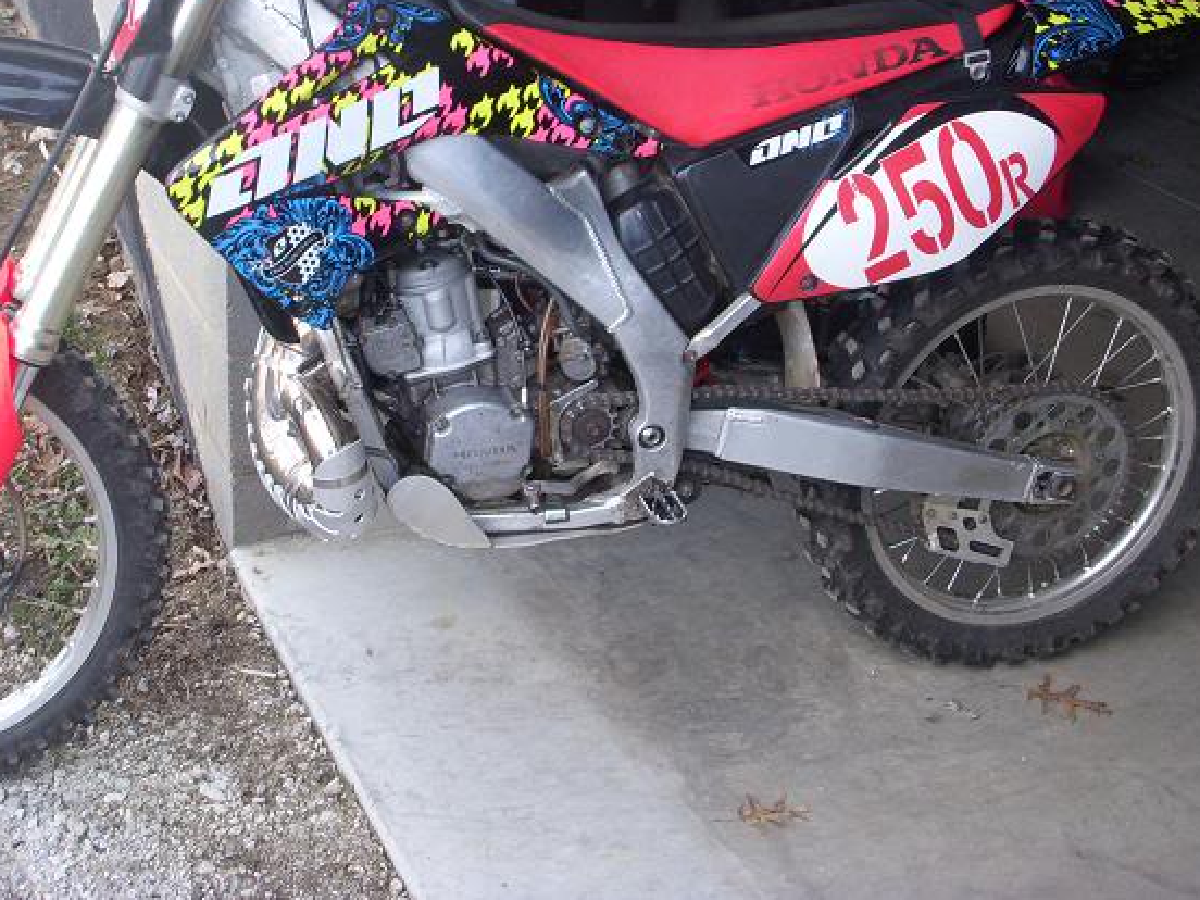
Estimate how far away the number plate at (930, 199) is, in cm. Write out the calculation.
Endpoints: (807, 268), (1057, 138)
Real size: about 35.2 cm
Apparent size = sqrt((1057 - 807)^2 + (268 - 138)^2) = 282 px
Focal length: about 1870 px
Distance = focal length * real size / apparent size = 1870 * 35.2 / 282 = 233.4 cm
